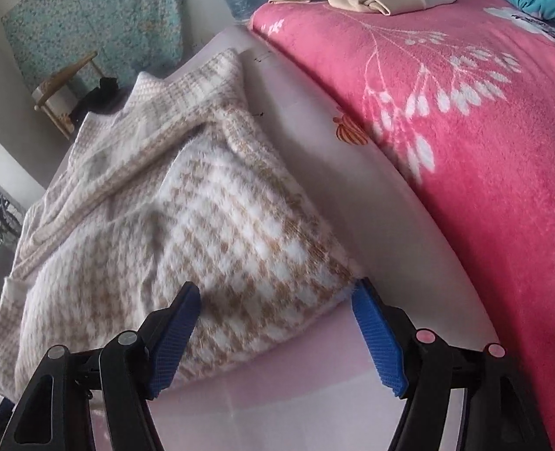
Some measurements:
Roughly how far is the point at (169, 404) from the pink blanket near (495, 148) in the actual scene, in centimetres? Approximately 24.9 centimetres.
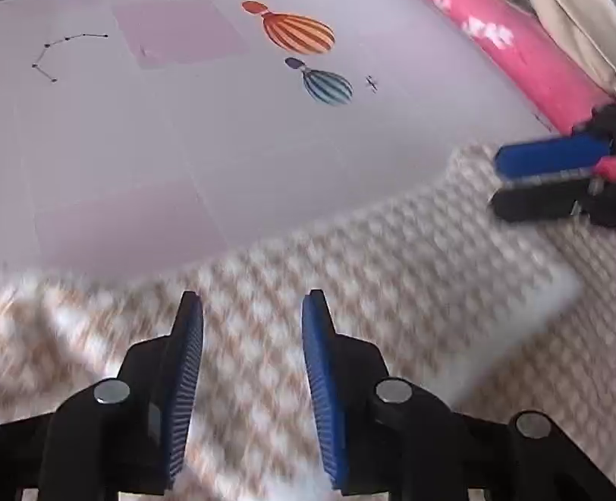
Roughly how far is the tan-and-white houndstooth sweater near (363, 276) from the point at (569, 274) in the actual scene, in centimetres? Approximately 13.5 centimetres.
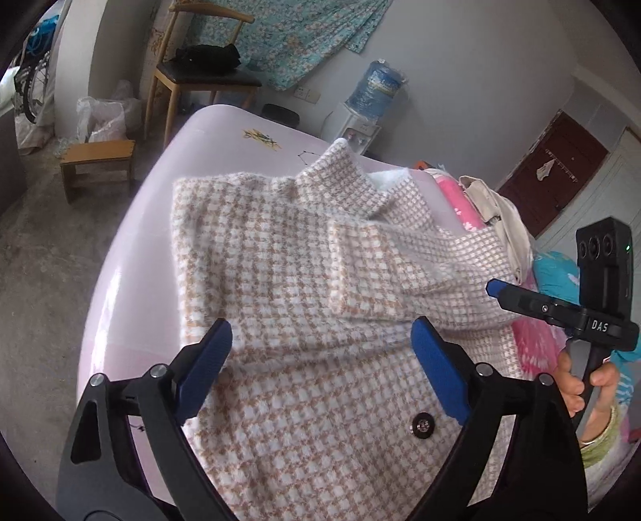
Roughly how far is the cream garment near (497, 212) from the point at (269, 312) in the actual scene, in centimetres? Approximately 69.2 centimetres.
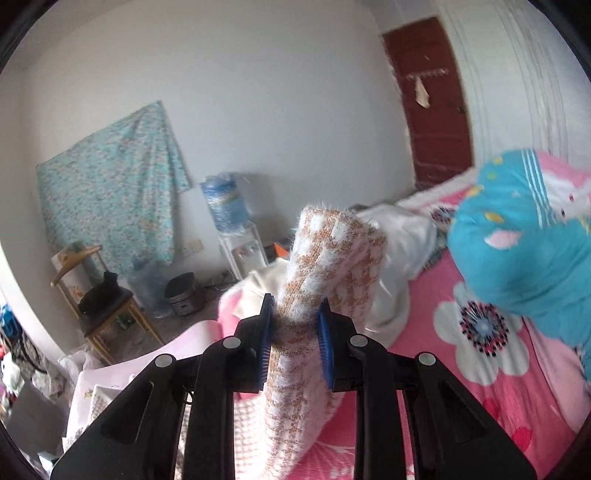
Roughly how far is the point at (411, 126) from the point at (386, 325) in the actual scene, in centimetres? Approximately 282.5 centimetres.
